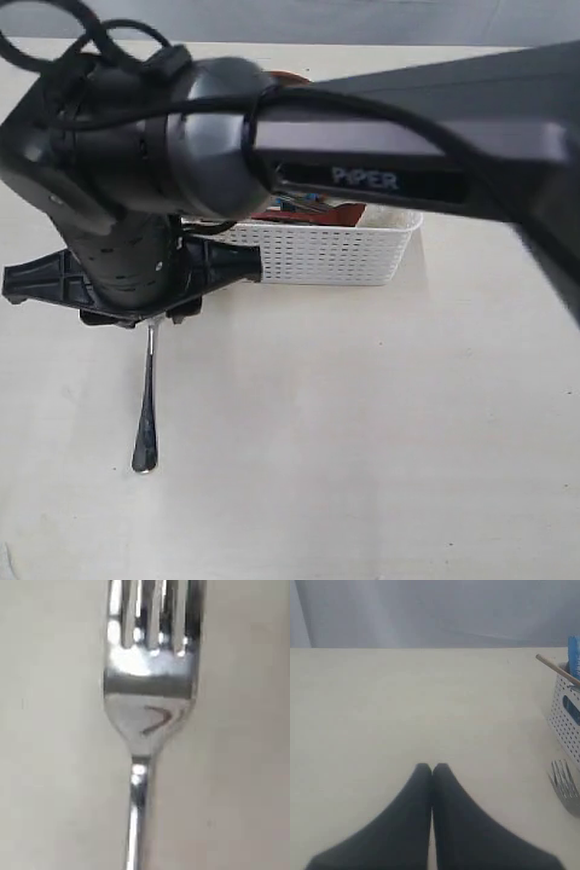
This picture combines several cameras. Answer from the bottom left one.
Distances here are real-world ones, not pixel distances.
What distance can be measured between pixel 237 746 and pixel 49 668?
55mm

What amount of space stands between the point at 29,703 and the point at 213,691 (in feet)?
0.16

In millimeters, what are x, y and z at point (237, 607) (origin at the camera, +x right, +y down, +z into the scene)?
(24, -31, 178)

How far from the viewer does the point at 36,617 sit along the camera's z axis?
181mm

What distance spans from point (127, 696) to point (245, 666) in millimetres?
32

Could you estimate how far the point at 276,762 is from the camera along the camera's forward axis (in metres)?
0.18

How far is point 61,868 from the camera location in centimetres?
18.5

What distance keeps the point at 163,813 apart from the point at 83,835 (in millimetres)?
23

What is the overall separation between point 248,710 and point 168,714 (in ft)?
0.07

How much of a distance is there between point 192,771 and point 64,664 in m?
0.04

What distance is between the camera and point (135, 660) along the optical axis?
0.580ft

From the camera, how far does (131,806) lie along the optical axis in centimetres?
18.2

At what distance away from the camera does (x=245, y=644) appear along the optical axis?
0.585 ft

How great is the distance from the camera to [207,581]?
0.18 m

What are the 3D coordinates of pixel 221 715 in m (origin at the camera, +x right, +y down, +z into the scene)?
(0.020, -0.003, 0.180)

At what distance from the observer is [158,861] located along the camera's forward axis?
184mm

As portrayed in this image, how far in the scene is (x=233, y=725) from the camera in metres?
0.18

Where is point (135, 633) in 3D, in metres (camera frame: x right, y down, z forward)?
(-0.002, -0.024, 0.177)
